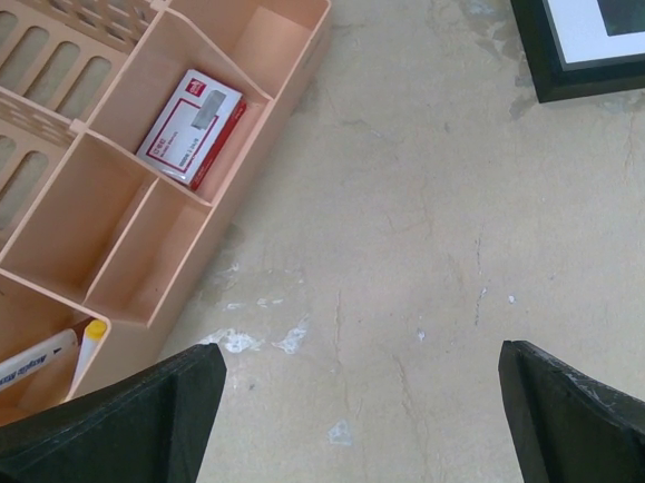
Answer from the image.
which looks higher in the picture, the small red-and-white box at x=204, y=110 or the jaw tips The small red-and-white box at x=204, y=110.
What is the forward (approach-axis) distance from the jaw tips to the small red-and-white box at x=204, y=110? 19.3 cm.
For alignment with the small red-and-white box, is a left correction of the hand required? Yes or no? Yes.
